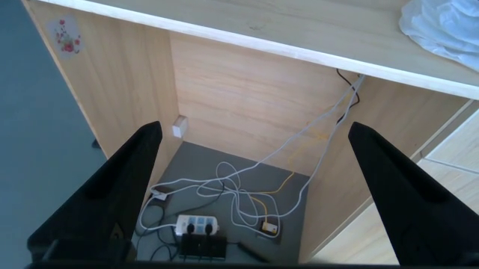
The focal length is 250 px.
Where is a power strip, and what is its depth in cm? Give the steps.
Location: (197, 224)
Edge pixels: (176, 225), (218, 225)
Apparent size = 218 - 176 = 42 px
Real size ~ 17.5 cm
Distance = focal length * real size / apparent size = 250 * 17.5 / 42 = 104.2 cm
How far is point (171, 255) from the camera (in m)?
0.990
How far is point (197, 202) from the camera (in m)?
1.129
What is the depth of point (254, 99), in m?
1.002
